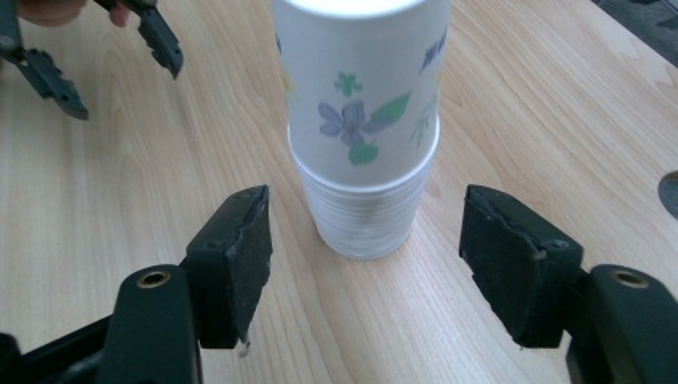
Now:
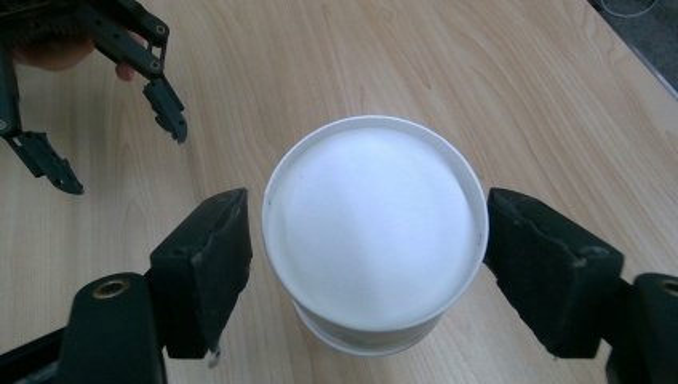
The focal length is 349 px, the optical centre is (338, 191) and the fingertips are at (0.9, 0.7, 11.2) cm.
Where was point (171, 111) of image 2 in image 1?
[167, 39]
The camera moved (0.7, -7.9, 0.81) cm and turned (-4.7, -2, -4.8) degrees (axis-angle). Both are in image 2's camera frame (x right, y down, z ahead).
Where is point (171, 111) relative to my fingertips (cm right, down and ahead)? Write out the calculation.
In image 1: (167, 39)
Lens distortion: small
Corrected for the turn = (167, 39) rotated by (4.7, 2, 4.8) degrees = (190, -7)
Shift in y = -7 - 111 = -118 px
Pixels from centre = -7 - 191 = -198 px
Depth = (focal length * move down - pixels from centre * move ahead) / shift = (349 * (-7.9) - (-198) * 0.81) / (-118) = (-2757.1 - (-160.38)) / (-118) = -2596.72 / (-118) = 22.0 cm
Right of the camera = (x - centre x) * depth / focal length = (171 - 338) * 22.0 / 349 = -10.5 cm
Down from the camera = (y - centre y) * depth / focal length = (111 - 191) * 22.0 / 349 = -5.0 cm
Offset = (right, down, depth) - fingertips = (-10.5, -5.0, 22.0) - (0.9, 0.7, 11.2) = (-11.4, -5.7, 10.8) cm
Is that point where the fingertips would close? no
